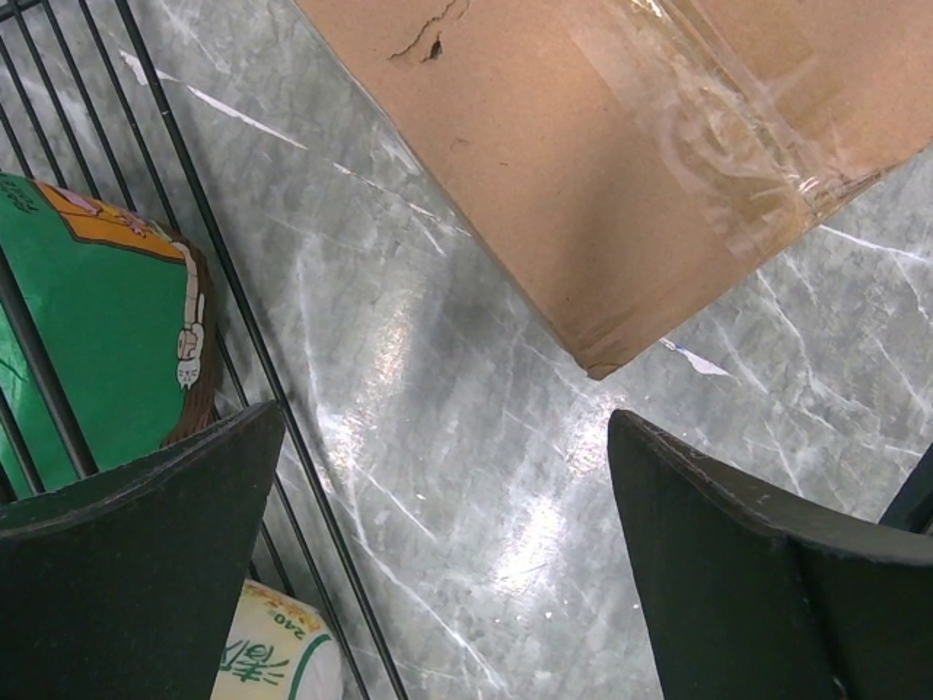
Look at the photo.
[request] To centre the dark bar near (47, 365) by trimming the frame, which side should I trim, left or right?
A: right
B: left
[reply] A: right
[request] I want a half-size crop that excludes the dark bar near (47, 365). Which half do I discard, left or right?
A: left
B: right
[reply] A: left
